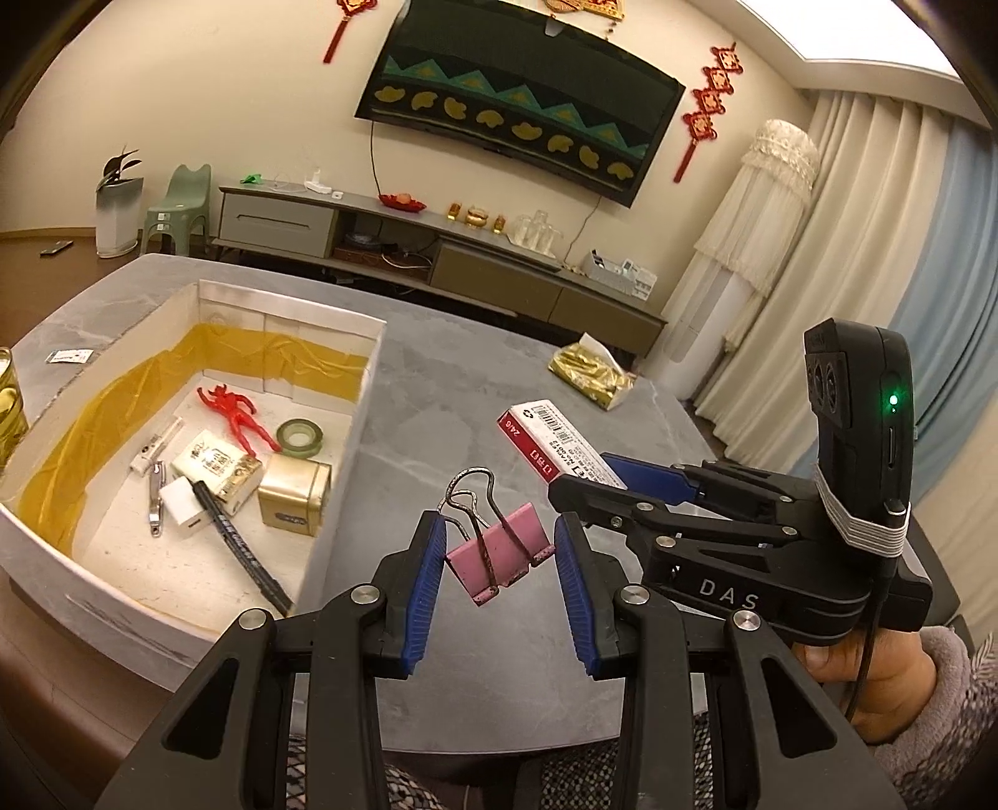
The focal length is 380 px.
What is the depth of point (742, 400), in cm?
174.5
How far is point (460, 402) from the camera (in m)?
0.504
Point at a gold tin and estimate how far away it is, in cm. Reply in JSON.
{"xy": [294, 499], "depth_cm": 25.0}
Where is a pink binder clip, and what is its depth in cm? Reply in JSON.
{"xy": [499, 552], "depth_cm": 11.5}
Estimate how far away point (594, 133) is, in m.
1.394
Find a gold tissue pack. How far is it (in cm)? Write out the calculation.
Pixel: (590, 377)
Edges: (563, 347), (625, 395)
Size in the image = sqrt((625 - 563)**2 + (395 - 347)**2) = 78 px
Real size ~ 13.9 cm
Depth = focal length * real size / size in the image = 380 * 13.9 / 78 = 67.7 cm
